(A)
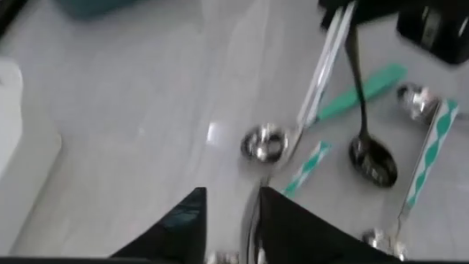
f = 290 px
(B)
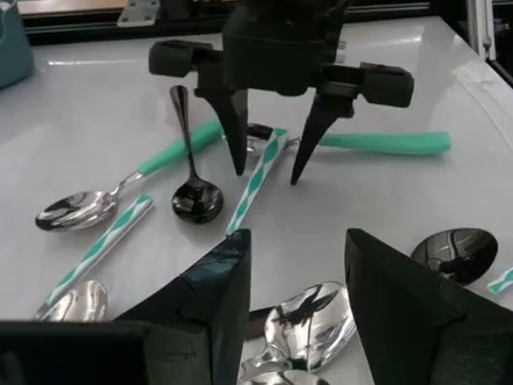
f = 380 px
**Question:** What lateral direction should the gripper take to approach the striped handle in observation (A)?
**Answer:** right

